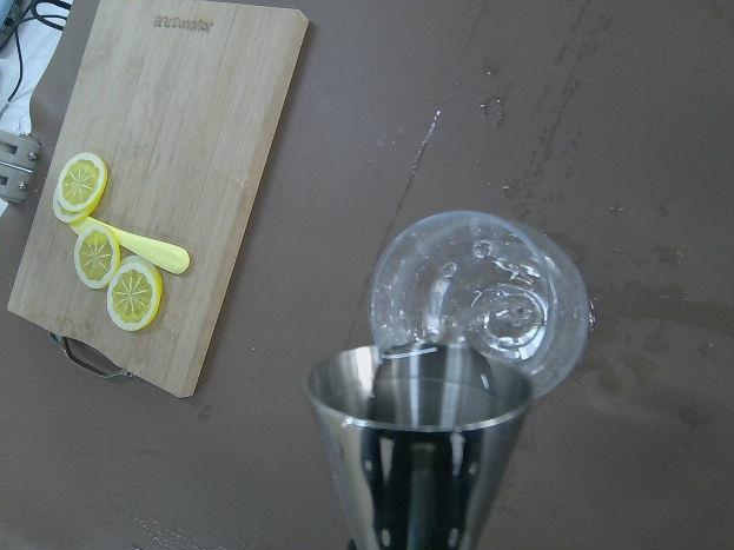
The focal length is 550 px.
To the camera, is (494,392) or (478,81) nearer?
(494,392)

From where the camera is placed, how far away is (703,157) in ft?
1.07

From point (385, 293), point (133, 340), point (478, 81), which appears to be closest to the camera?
point (385, 293)

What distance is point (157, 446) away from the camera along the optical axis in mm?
470

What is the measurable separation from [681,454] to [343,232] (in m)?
0.26

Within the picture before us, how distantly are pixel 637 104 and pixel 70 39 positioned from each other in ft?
1.79

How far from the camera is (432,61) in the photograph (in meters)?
0.40

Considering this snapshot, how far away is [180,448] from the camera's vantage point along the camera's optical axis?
1.508 ft

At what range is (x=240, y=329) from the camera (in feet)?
1.47

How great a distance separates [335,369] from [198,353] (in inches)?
11.94

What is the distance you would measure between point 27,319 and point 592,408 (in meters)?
0.51

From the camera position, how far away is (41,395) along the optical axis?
535 mm

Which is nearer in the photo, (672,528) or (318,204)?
(672,528)

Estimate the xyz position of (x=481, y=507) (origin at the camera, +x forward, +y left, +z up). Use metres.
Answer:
(0.150, -0.031, -0.064)

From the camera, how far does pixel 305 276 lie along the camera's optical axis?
0.43 metres

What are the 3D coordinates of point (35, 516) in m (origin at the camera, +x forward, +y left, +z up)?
(0.521, 0.317, -0.231)

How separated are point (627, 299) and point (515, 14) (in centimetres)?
21.0

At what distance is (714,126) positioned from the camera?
32.5cm

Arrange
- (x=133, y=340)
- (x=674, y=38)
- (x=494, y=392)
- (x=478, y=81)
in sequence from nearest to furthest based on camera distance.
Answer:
(x=494, y=392) < (x=674, y=38) < (x=478, y=81) < (x=133, y=340)

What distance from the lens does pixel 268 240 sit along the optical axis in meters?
0.45

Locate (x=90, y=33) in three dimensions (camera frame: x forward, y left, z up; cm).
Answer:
(53.8, 27.2, 23.8)

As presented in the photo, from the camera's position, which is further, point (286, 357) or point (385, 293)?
point (286, 357)

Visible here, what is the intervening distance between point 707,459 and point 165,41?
52.4 cm
